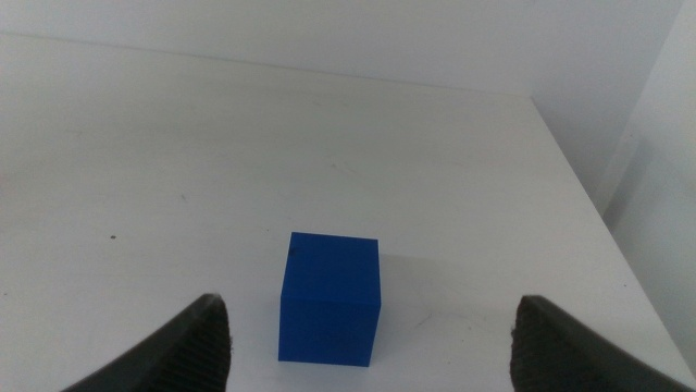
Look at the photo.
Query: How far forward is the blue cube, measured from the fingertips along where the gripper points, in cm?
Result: Projected onto the approach axis, the distance from the fingertips to the blue cube comes to 10.7cm.
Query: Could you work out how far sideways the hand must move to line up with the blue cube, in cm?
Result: With respect to the gripper tips, the lateral displacement of the blue cube is 1.4cm to the left.
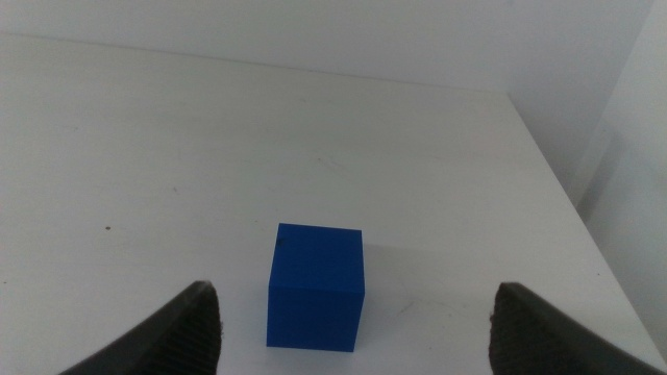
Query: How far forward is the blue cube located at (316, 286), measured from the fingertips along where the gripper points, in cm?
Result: Projected onto the approach axis, the distance from the fingertips to the blue cube located at (316, 286) comes to 10.6cm.
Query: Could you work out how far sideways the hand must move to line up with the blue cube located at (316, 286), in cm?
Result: With respect to the gripper tips, the lateral displacement of the blue cube located at (316, 286) is 1.4cm to the left.
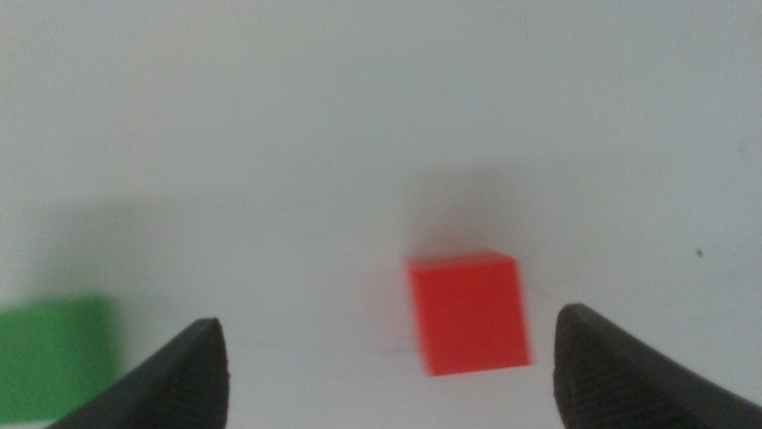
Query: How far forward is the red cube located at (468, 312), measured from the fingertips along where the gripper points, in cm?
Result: Projected onto the approach axis, the distance from the fingertips to the red cube located at (468, 312) comes to 9.9cm.
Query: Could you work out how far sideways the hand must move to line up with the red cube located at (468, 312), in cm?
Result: With respect to the gripper tips, the lateral displacement of the red cube located at (468, 312) is 3.3cm to the right.
